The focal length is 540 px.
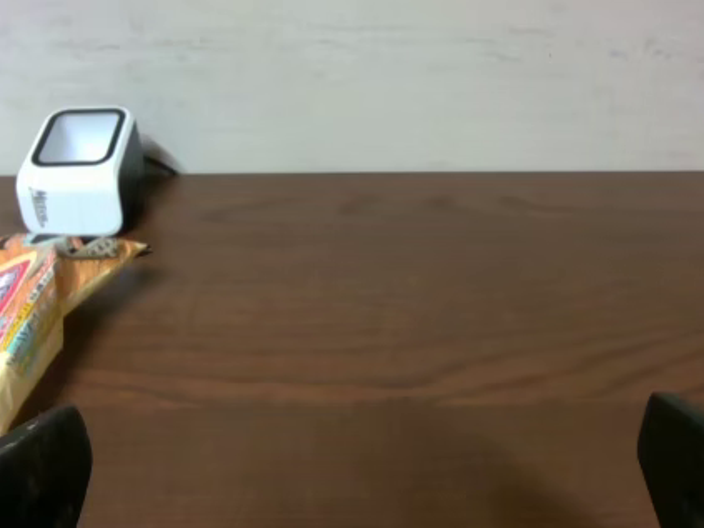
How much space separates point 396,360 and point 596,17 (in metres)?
0.408

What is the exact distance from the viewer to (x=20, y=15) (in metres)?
0.523

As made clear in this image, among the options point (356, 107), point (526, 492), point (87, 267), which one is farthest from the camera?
point (356, 107)

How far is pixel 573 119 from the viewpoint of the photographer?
57.3cm

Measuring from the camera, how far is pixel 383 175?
0.594 metres

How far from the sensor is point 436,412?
0.311m

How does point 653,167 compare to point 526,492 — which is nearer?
point 526,492

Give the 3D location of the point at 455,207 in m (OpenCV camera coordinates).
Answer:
(0.101, -0.056, 0.529)

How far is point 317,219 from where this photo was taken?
512 mm

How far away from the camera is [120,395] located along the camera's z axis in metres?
0.325

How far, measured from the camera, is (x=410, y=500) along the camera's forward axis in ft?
0.867

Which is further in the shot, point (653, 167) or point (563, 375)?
point (653, 167)

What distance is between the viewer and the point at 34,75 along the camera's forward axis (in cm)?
55.2

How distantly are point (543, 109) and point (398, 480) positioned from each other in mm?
440

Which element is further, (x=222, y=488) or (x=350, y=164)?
(x=350, y=164)

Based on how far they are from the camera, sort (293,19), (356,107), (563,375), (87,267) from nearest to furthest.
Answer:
(563,375) → (87,267) → (293,19) → (356,107)

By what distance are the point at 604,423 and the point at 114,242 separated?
33.7 centimetres

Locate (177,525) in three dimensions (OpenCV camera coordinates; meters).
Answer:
(-0.082, 0.123, 0.254)

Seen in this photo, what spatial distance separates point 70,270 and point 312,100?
1.018 ft

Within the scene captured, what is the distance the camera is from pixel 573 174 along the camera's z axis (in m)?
0.593

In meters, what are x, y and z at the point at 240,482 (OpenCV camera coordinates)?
(-0.056, 0.110, 0.274)

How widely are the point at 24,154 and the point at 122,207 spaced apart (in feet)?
0.700

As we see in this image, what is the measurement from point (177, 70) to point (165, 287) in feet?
0.836
